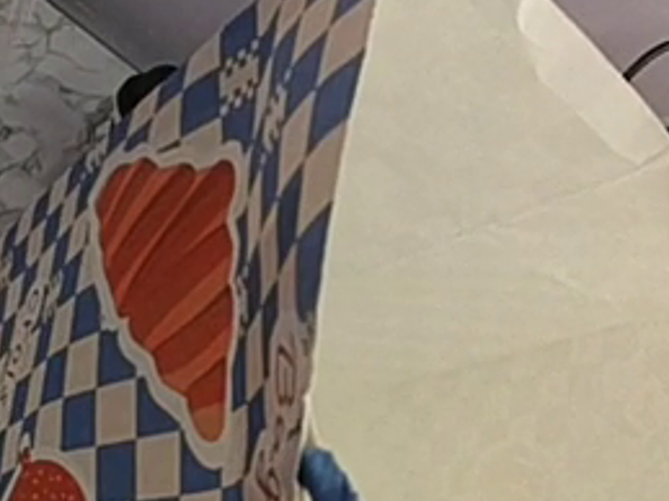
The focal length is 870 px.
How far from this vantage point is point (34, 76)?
78.0 centimetres

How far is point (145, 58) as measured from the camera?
0.949 m

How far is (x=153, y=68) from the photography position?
85.7 cm

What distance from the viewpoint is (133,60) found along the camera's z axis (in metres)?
0.956

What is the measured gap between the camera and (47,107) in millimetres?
760

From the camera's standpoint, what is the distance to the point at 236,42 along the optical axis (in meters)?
0.162

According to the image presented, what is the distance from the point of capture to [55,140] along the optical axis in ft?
2.417
